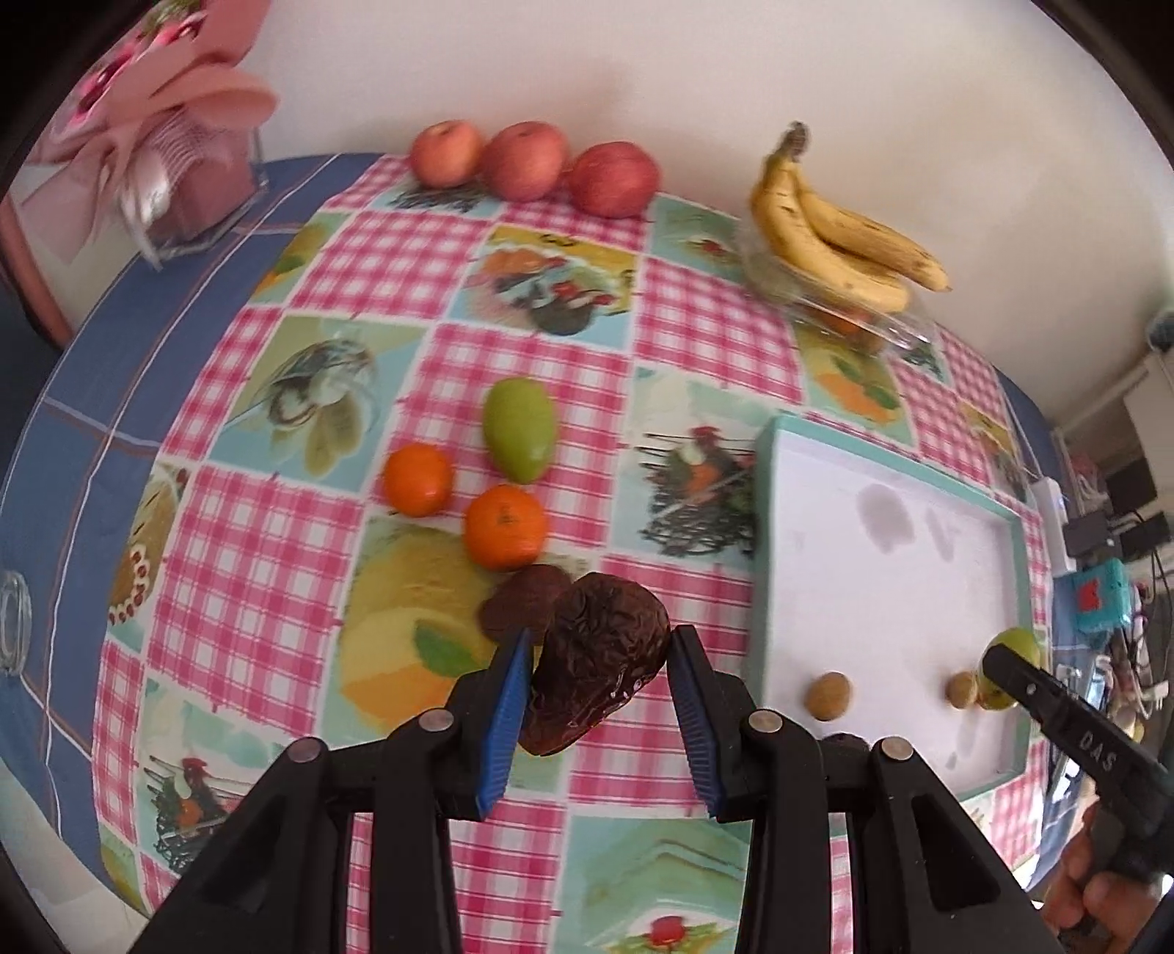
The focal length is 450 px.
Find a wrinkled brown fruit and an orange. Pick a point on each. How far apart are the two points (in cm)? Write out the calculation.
Wrinkled brown fruit: pixel (605, 647), depth ≈ 10.6 cm
Orange: pixel (503, 521), depth ≈ 18.8 cm
Difference in the image plane ≈ 5.1 cm
Depth difference = 18.8 - 10.6 = 8.2 cm
Distance = √(difference in the image plane² + depth difference²) = √(5.1² + 8.2²) = 9.7 cm
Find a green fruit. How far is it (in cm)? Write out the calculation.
Position in the image: (519, 419)
Edge pixels: (483, 430), (558, 430)
Size in pixels = 558 - 483 = 75 px
Physical size ≈ 3.6 cm
Depth = focal length · physical size / size in pixels = 450 · 3.6 / 75 = 21.6 cm
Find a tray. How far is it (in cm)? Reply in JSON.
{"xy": [890, 571], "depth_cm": 25.2}
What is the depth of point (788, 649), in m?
0.220
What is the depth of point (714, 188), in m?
0.353
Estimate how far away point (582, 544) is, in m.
0.224
